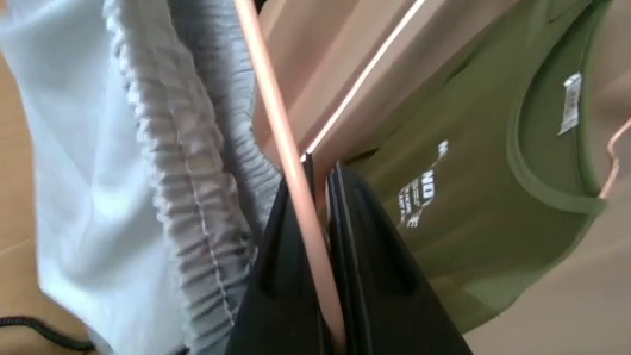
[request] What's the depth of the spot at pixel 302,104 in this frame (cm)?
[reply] Roughly 82.7 cm.
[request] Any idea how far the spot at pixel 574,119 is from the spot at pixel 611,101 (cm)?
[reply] Roughly 25.9 cm.
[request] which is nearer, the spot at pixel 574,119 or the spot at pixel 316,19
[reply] The spot at pixel 574,119.
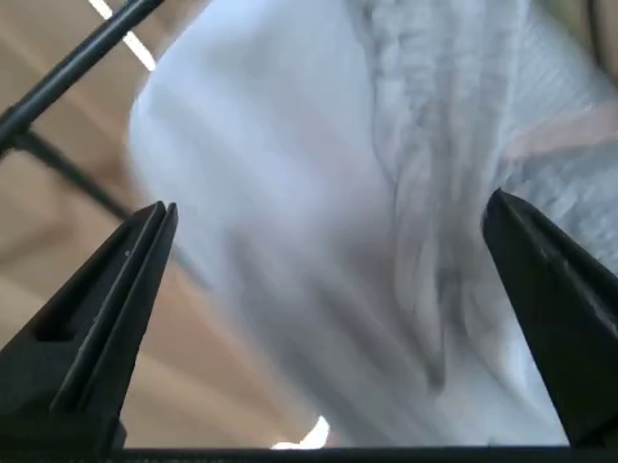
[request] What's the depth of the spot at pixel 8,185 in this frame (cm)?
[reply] Roughly 59.5 cm.
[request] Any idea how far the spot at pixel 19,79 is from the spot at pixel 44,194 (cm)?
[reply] Roughly 17.0 cm.
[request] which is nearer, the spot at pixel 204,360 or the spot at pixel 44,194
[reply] The spot at pixel 44,194.
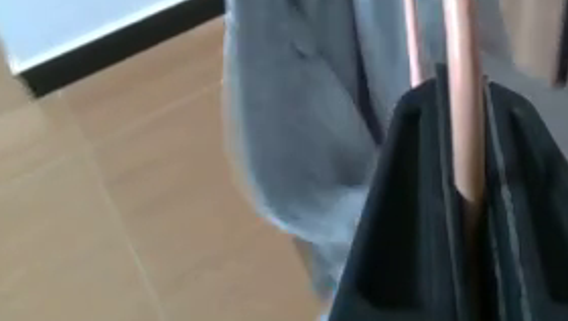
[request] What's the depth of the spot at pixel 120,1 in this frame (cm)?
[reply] Roughly 196.3 cm.
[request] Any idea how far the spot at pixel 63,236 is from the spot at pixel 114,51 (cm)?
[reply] Roughly 60.2 cm.
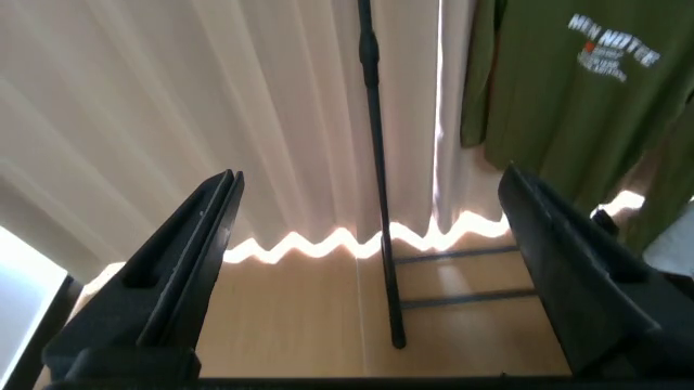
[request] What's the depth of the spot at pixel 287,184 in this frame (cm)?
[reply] Roughly 110.6 cm.
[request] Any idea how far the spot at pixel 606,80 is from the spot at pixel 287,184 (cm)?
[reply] Roughly 82.1 cm.
